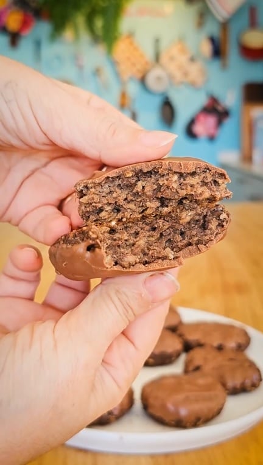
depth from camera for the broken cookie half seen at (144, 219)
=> 281 mm.
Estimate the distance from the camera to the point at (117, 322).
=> 270 mm.
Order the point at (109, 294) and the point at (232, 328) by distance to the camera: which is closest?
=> The point at (109, 294).
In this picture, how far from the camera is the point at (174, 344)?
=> 366 mm.
